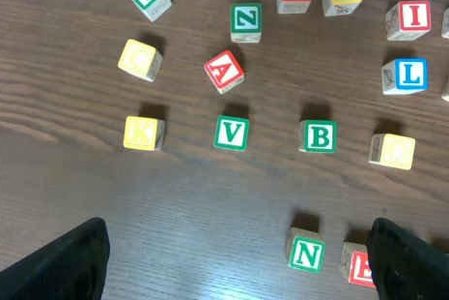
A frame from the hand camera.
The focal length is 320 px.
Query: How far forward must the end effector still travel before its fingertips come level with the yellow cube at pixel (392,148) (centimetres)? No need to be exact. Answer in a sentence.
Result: Along the tool axis, the yellow cube at pixel (392,148) sits beyond the tool tip by 18 cm.
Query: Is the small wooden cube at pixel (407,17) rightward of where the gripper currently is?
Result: Yes.
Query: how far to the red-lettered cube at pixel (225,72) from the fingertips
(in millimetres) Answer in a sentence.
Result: The gap between the jaw tips and the red-lettered cube at pixel (225,72) is about 222 mm.
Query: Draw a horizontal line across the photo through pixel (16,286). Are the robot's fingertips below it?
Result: No.
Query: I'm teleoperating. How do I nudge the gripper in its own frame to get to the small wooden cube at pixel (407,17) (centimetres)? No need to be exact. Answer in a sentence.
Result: In the end effector's own frame, reaching the small wooden cube at pixel (407,17) takes a move of 17 cm right, 3 cm up and 24 cm forward.
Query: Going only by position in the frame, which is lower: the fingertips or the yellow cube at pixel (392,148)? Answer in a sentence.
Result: In the frame, the fingertips appear lower than the yellow cube at pixel (392,148).
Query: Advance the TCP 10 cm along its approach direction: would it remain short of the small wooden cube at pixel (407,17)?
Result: Yes.
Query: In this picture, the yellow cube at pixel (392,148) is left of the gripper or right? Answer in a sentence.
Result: Measured against the claw, the yellow cube at pixel (392,148) lies right.
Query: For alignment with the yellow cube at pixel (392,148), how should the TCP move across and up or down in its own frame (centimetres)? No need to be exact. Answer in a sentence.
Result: In the end effector's frame, pointing the fingers straight at the yellow cube at pixel (392,148) calls for a shift of 15 cm right and 8 cm down.
